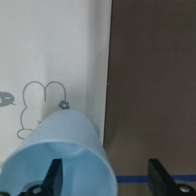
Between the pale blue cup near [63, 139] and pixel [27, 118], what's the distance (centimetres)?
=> 9.3
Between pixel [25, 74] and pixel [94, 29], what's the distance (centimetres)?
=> 7.7
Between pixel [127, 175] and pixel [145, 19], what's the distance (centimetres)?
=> 17.0
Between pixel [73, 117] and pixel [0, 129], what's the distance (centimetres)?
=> 8.6
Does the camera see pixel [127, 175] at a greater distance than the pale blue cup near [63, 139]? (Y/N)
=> Y
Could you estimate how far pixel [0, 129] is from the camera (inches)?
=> 7.6
